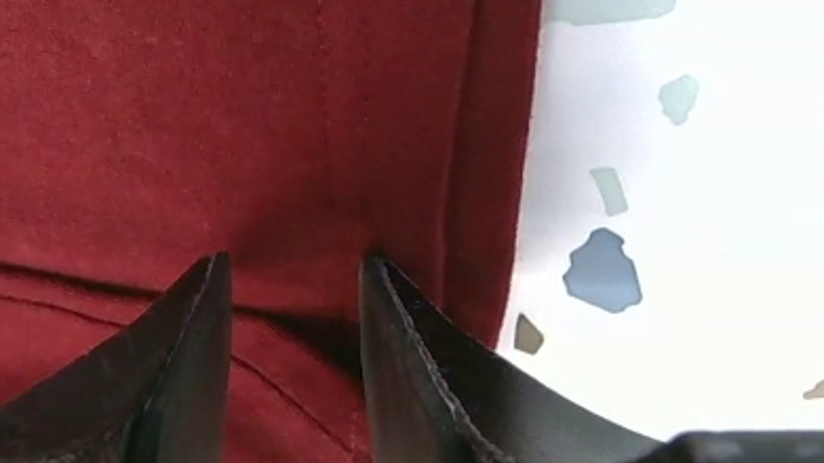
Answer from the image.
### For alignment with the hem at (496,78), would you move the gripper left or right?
Right

